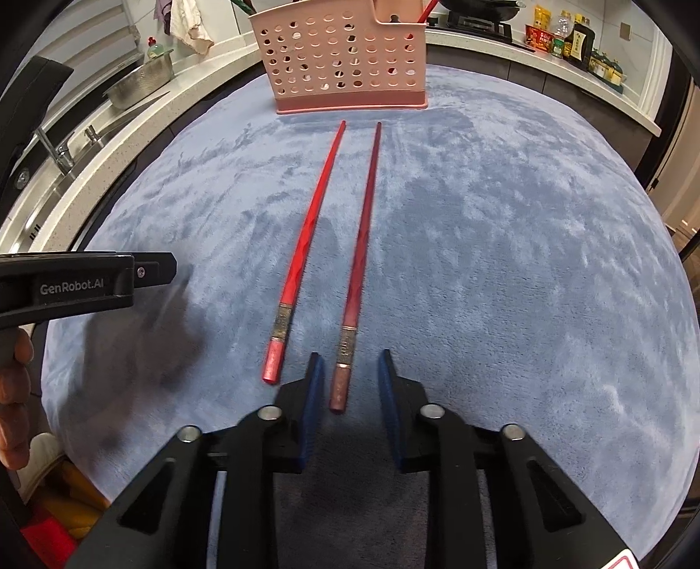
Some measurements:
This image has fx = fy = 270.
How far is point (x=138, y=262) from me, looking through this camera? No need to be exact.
about 11 cm
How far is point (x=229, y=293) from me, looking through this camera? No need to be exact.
about 15 cm
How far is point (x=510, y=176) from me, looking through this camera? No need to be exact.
about 17 cm
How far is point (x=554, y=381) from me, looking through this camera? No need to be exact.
about 10 cm
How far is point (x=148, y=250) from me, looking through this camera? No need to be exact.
about 18 cm
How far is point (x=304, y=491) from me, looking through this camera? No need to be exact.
about 9 cm
